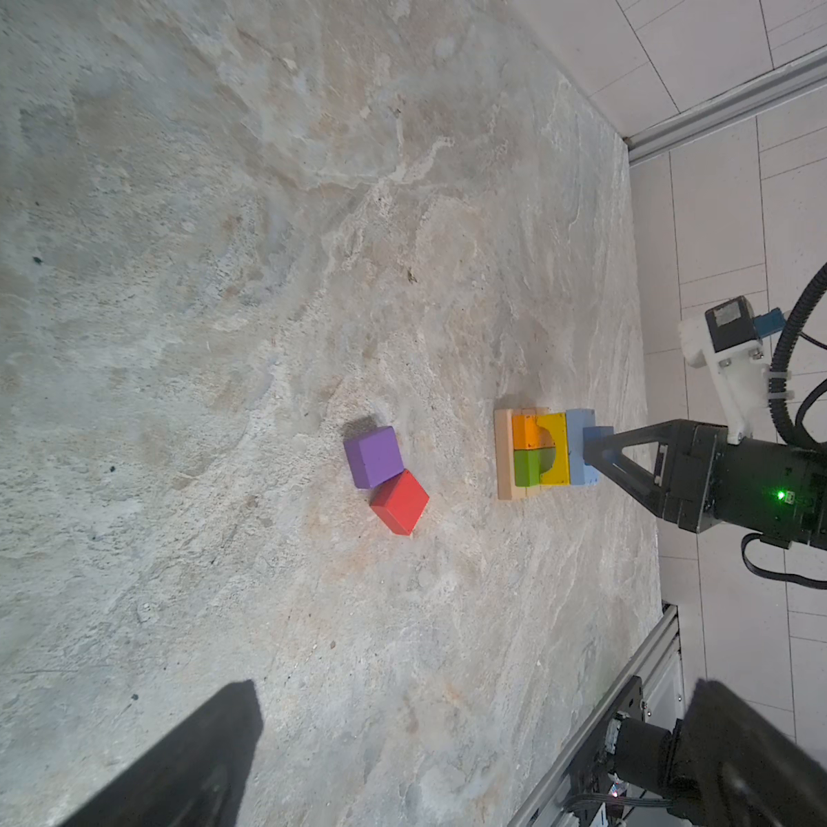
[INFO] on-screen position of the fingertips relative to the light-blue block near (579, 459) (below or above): below
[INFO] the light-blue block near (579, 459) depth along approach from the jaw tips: 27.9 centimeters
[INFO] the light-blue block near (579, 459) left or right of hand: right
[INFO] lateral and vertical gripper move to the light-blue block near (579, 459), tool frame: right: 9.4 centimeters and down: 10.1 centimeters
